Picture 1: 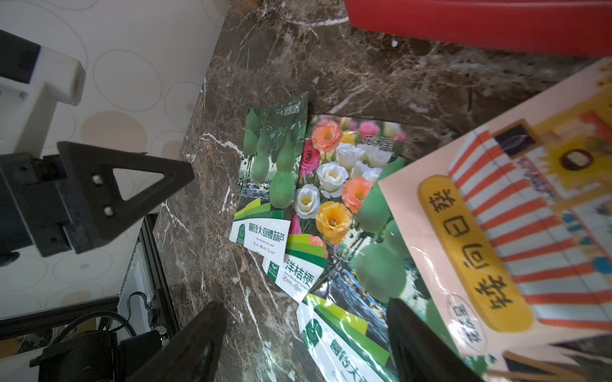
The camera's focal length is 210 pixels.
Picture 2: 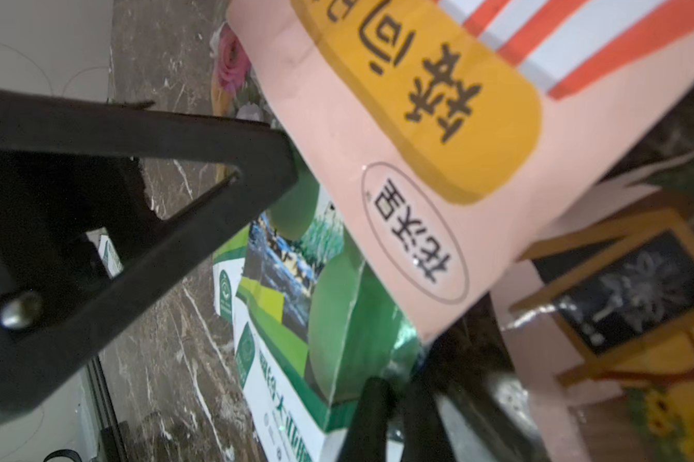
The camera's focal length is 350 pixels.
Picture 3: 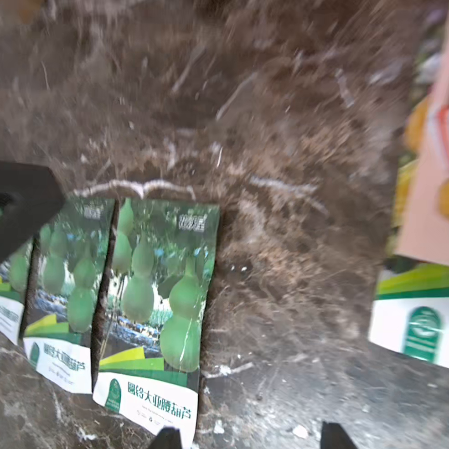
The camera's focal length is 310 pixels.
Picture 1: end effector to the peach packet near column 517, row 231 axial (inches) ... 1.4
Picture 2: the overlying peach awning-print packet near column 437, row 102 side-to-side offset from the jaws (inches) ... right by 0.3
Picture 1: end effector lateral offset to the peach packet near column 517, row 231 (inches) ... right by 4.7
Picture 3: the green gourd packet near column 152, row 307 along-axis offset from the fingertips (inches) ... 5.8
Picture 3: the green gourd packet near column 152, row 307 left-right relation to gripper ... left
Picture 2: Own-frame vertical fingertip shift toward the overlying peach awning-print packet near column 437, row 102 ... up
